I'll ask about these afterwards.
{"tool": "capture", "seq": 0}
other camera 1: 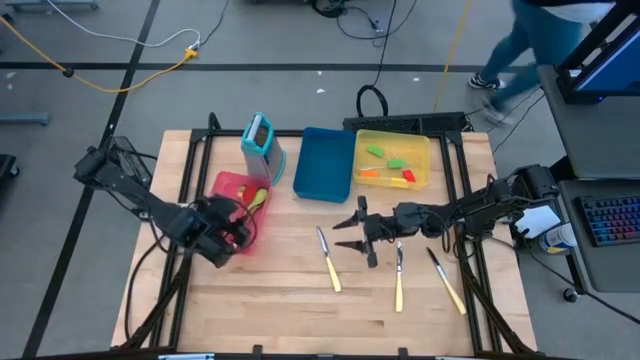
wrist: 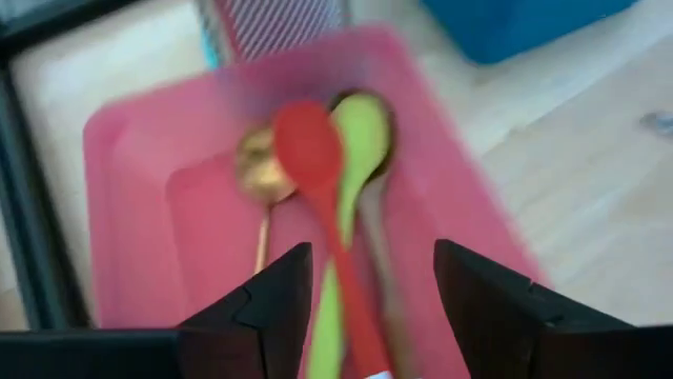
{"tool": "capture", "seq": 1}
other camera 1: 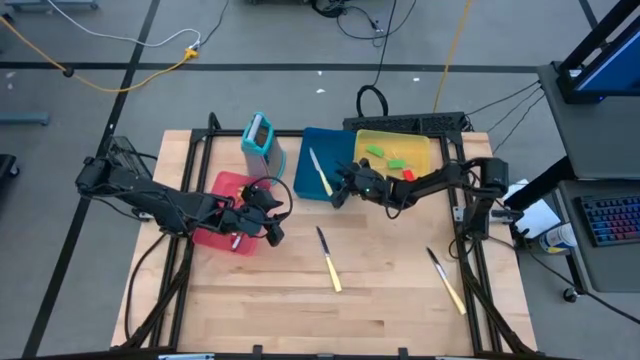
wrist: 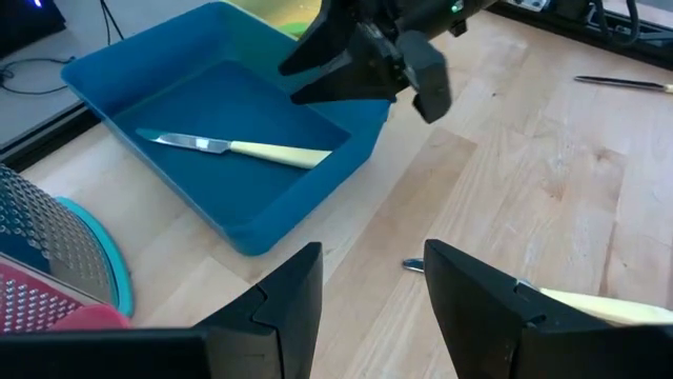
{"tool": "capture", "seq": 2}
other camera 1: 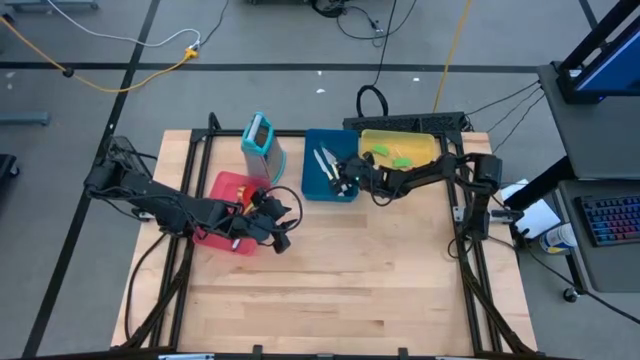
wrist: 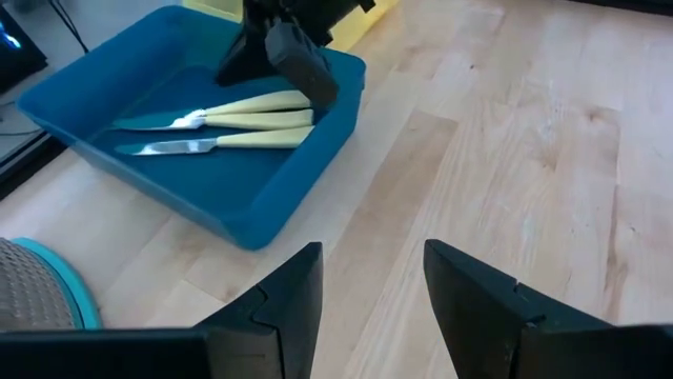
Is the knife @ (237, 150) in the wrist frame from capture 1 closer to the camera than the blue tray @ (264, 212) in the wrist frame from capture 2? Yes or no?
no
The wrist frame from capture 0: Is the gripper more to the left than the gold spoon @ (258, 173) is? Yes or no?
no
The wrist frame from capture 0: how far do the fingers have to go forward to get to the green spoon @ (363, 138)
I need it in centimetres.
11.4 cm
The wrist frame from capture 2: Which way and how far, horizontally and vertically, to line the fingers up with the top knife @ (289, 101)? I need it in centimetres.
left 5.9 cm, then up 2.6 cm
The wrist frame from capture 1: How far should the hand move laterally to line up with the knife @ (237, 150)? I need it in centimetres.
left 11.2 cm
